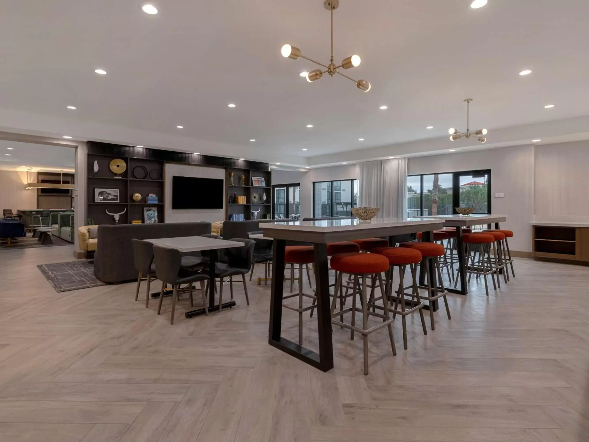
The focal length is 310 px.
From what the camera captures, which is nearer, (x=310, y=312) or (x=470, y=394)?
(x=470, y=394)

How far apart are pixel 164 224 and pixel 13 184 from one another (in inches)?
491

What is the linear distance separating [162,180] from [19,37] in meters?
4.72

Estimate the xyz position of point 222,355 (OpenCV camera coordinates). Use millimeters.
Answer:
(-540, 1011, 2346)

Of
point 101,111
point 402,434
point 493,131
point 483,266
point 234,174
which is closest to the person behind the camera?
point 402,434

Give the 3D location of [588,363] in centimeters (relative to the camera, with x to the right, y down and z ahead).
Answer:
(207, 101, 224)

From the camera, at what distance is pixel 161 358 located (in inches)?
89.7

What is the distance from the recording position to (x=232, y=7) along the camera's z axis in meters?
2.53

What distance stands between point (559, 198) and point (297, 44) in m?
6.69

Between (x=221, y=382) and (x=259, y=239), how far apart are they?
7.49 feet

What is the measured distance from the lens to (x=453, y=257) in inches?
257

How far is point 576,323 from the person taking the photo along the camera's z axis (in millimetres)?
3005

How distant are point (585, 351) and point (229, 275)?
3141mm

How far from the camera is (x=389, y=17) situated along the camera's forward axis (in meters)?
2.69

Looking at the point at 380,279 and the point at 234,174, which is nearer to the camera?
the point at 380,279

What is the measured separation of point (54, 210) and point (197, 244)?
11882 millimetres

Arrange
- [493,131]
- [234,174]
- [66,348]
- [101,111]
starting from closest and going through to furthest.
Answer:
[66,348] < [101,111] < [493,131] < [234,174]

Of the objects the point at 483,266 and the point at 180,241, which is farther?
the point at 483,266

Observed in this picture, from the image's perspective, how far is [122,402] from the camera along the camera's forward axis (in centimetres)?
175

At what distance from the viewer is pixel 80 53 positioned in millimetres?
3264

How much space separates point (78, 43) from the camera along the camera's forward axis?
3067 millimetres

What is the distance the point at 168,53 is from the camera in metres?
3.29

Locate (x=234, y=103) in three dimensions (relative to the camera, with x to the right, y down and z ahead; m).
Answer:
(-0.94, -1.86, 4.91)
